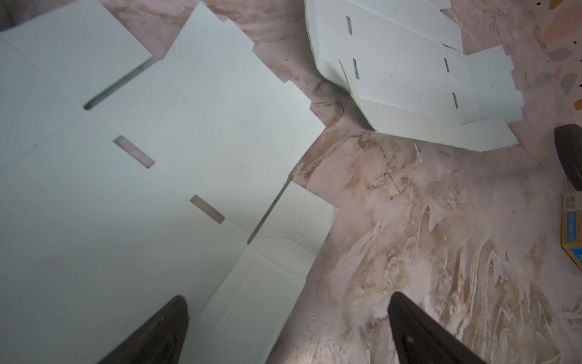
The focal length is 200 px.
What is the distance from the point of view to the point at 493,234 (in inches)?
8.36

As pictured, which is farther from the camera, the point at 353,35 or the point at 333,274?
the point at 353,35

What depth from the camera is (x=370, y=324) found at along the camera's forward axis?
0.14 m

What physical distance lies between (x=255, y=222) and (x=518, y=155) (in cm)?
36.6

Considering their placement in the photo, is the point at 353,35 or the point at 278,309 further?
the point at 353,35

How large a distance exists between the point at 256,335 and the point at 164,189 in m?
0.09

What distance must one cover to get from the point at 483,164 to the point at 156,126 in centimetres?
31.9

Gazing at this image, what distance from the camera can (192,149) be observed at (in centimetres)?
11.7

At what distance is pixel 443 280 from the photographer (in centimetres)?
17.1

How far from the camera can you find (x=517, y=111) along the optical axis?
238 millimetres

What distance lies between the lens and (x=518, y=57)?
345mm

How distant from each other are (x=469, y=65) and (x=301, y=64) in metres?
0.25

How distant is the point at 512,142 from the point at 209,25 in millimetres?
305

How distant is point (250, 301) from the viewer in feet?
0.37

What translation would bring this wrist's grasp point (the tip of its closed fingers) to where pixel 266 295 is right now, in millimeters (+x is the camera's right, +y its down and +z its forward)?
(-11, 4, 22)

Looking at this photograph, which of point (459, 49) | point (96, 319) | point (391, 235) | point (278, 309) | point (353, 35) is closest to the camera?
point (96, 319)

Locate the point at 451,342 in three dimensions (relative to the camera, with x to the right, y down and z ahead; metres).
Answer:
(0.052, 0.045, 0.064)

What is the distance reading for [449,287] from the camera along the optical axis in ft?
0.57

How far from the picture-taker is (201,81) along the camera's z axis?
127 millimetres

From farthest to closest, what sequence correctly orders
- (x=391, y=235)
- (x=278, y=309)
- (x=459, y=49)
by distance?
(x=459, y=49) → (x=391, y=235) → (x=278, y=309)

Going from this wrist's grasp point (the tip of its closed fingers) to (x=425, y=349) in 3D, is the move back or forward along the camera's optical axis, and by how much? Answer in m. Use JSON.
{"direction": "back", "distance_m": 0.025}

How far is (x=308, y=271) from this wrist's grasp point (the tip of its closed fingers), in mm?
37

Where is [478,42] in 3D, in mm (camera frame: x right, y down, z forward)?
(275, -201, 295)

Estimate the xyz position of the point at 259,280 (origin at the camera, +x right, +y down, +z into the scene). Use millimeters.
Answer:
(-16, 47, 116)

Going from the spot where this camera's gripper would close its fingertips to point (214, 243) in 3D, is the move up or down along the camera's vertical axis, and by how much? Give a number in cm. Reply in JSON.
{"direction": "up", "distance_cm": 2.4}

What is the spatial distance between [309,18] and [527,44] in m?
0.50
